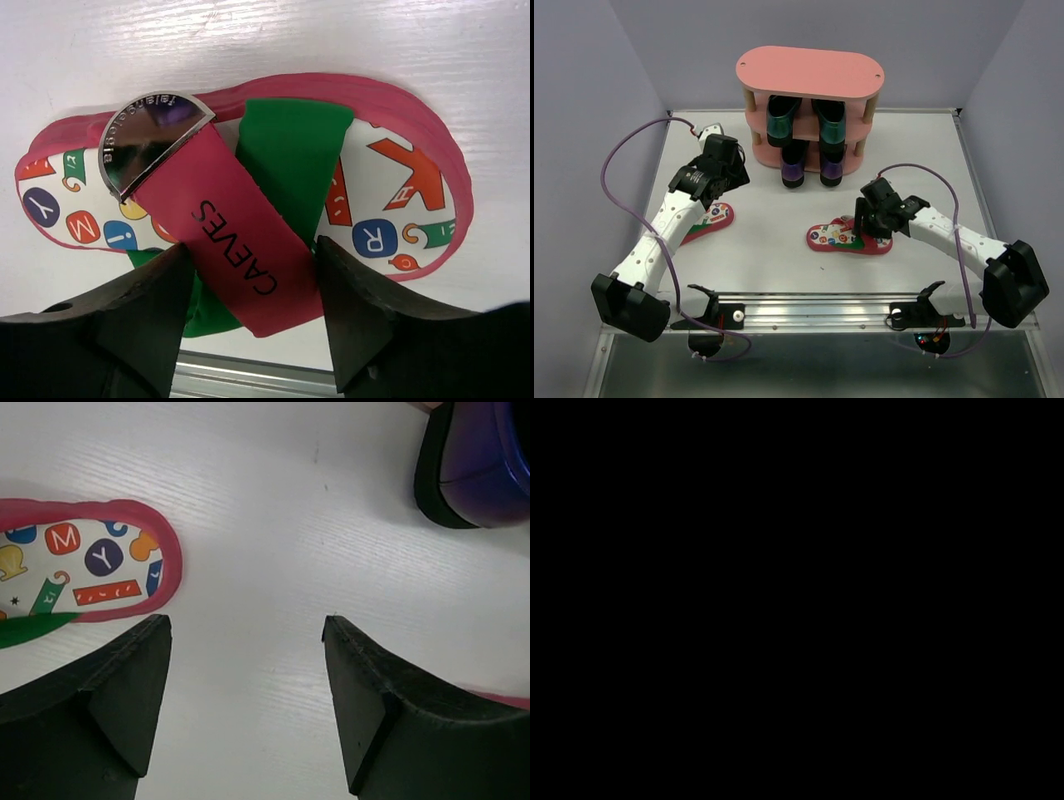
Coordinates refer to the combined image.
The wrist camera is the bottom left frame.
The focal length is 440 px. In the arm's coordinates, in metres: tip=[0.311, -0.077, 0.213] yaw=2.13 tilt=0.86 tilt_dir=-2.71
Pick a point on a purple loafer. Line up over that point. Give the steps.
Purple loafer: pixel (505, 448)
Where the gripper would land: (218, 586)
Error right in the picture ~ 0.158 m
Error up in the picture ~ 0.084 m
Picture right, in the arm's axes = (cos(yaw), sin(yaw)) = (cos(2.13), sin(2.13)) = (-0.531, 0.848)
Picture up, in the arm's axes = (-sin(yaw), cos(yaw)) = (-0.848, -0.531)
Move = error right * picture right + error up * picture up = 0.158 * (-0.531, 0.848) + 0.084 * (-0.848, -0.531) = (-0.155, 0.089) m
New position = tip + move = (0.311, -0.077) + (-0.155, 0.089) = (0.156, 0.012) m
Length of the move = sqrt((-0.155)**2 + 0.089**2) = 0.179 m
Lined up before the move (within 0.02 m)? 0.179 >= 0.02, so no
